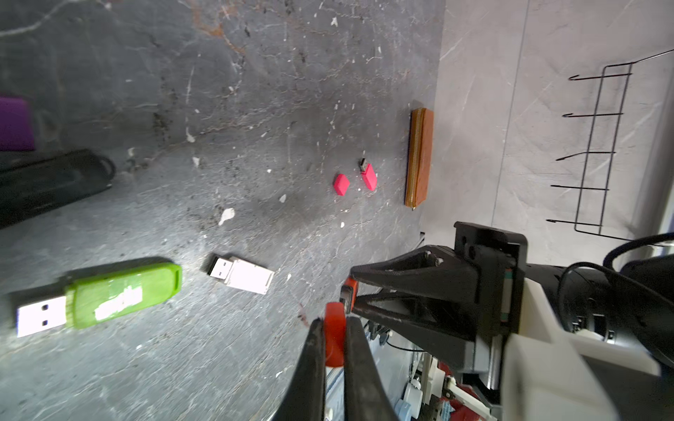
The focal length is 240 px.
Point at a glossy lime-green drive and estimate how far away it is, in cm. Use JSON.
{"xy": [101, 297], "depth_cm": 10.4}
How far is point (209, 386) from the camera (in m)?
0.165
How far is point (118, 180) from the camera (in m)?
0.109
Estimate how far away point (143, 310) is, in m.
0.125
